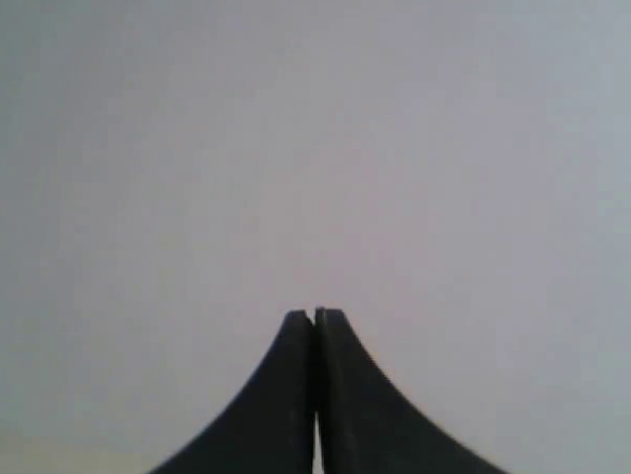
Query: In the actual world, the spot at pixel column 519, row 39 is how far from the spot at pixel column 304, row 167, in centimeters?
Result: That's roughly 23 centimeters.
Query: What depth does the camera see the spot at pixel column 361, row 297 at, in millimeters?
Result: I'd estimate 520 millimeters.
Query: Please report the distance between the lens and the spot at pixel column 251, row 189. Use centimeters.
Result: I'd say 50 centimeters.
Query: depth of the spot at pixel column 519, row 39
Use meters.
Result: It's roughly 0.48 meters from the lens.
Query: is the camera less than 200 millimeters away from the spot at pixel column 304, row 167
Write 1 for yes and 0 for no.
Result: 0
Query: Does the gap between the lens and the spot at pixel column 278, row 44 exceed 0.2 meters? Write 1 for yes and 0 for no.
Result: 1
